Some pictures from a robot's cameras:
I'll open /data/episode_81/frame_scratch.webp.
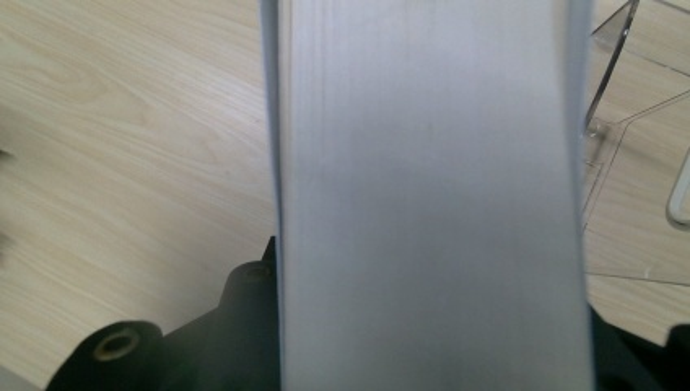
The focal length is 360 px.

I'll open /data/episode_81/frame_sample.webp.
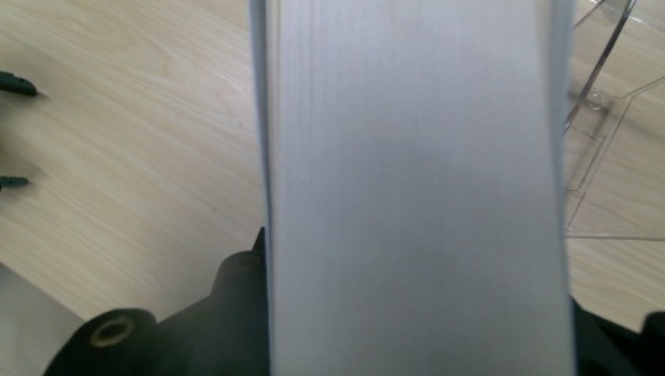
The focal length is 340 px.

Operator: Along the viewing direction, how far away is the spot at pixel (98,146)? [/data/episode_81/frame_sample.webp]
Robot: I'd say 342 millimetres.
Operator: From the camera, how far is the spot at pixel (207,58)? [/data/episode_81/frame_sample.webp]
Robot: The depth is 343 millimetres.
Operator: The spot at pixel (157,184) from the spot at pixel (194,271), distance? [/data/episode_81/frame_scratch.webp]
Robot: About 87 millimetres, straight-line.
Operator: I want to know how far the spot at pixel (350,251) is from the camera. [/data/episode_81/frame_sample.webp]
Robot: About 63 millimetres.
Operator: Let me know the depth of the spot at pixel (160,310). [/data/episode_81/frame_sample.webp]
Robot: Close to 318 millimetres.
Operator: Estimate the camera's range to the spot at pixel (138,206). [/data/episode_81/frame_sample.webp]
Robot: Its depth is about 331 millimetres.
